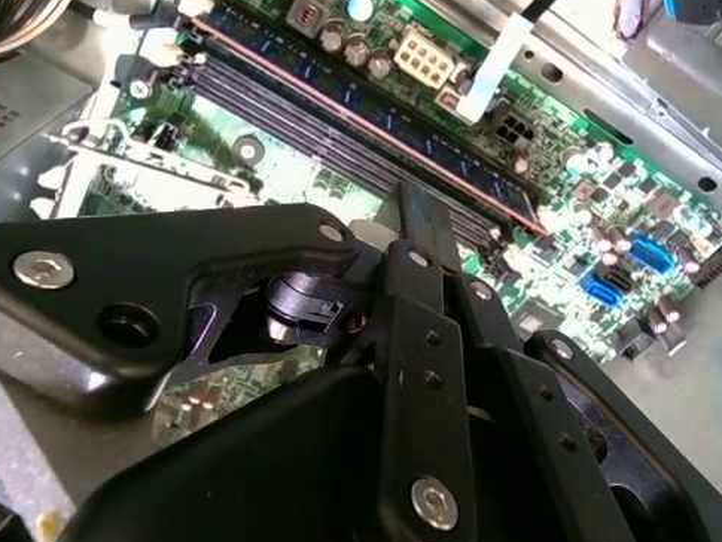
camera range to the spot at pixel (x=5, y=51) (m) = 0.197
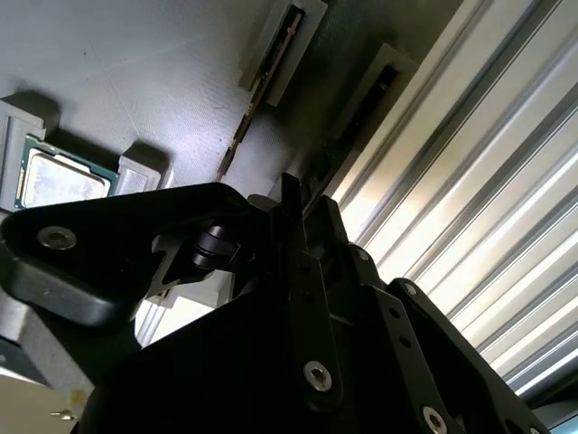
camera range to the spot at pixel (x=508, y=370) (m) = 0.245
